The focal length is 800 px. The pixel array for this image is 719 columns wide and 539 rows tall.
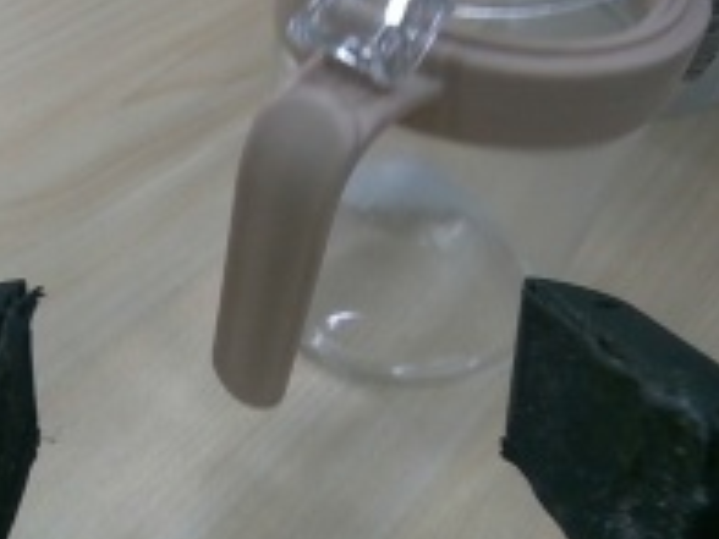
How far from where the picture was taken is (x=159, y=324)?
198mm

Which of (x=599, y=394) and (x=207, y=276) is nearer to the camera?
(x=599, y=394)

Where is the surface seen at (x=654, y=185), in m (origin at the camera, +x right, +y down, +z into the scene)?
(0.091, -0.027, 0.273)

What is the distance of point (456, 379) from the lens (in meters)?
0.205

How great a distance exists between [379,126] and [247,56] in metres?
0.173

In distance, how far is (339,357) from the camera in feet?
0.653

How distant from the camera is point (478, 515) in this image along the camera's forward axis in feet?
0.593

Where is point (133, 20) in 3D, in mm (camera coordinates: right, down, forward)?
(-85, -94, 290)

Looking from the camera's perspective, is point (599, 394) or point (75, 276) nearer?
point (599, 394)

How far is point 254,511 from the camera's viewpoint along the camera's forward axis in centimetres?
17.0

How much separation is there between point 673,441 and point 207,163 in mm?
188

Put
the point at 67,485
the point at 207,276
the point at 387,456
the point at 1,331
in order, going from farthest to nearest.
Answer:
1. the point at 207,276
2. the point at 387,456
3. the point at 67,485
4. the point at 1,331

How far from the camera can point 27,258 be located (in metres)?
0.204

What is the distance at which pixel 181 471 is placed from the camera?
0.173 m

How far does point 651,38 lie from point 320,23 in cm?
5.6

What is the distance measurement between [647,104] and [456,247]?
64mm

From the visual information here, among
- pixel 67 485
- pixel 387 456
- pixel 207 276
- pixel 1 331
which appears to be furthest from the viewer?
pixel 207 276

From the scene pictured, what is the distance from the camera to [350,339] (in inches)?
7.99

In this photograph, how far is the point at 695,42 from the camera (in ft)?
0.479

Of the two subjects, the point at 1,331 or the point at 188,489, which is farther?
the point at 188,489

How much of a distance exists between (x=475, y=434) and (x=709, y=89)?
17.3 cm

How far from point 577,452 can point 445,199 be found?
0.315ft

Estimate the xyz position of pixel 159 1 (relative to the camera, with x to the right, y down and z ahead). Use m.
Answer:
(-0.078, -0.105, 0.302)
